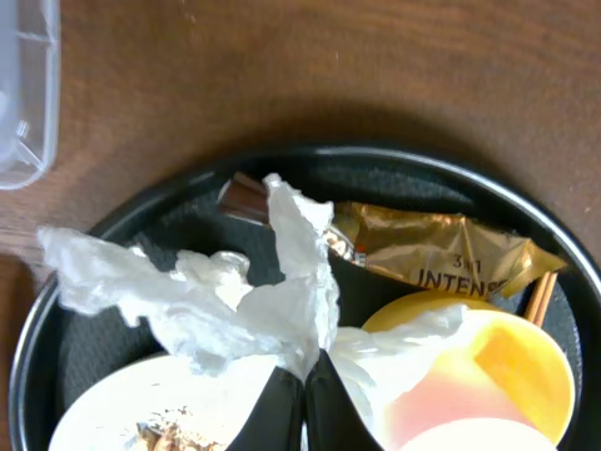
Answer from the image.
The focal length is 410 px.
### please estimate depth for the surface at [168, 393]
A) 242 mm
B) 780 mm
C) 1400 mm
D) 435 mm
A)

### Need depth of the surface at [369, 256] from the camera.
A) 191 mm
B) 335 mm
C) 109 mm
A)

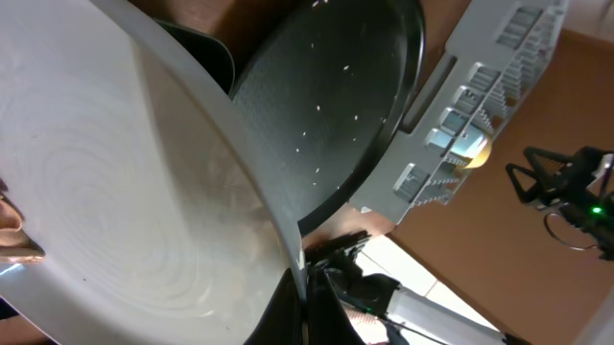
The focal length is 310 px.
### please estimate depth for the surface at [374, 150]
A) 526 mm
B) 252 mm
C) 121 mm
A)

### Need depth of the surface at [552, 30] from the camera.
A) 584 mm
B) 288 mm
A)

